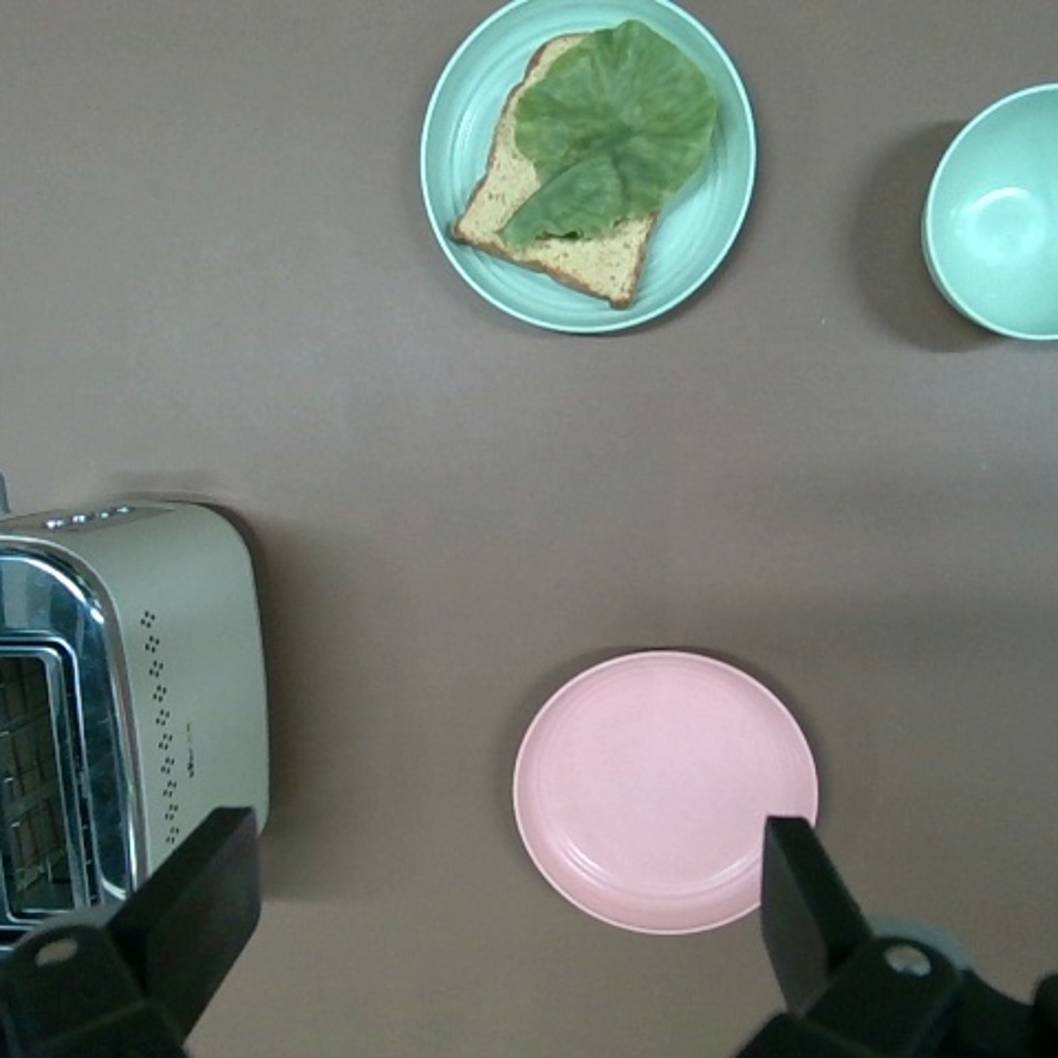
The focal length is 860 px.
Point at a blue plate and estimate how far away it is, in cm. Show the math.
Position in the image: (699, 225)
Opposite edges: (422, 166), (754, 166)
Size in the image = 754 - 422 = 332 px
Real size ~ 19.8 cm
Depth = focal length * real size / size in the image = 860 * 19.8 / 332 = 51.3 cm
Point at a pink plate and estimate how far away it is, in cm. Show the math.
Position in the image: (655, 765)
Opposite edges: (582, 908), (738, 671)
Size in the image = sqrt((738 - 582)**2 + (908 - 671)**2) = 284 px
Real size ~ 19.4 cm
Depth = focal length * real size / size in the image = 860 * 19.4 / 284 = 58.7 cm
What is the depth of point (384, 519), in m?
0.57
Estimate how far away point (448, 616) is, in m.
0.57
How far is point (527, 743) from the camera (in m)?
0.57
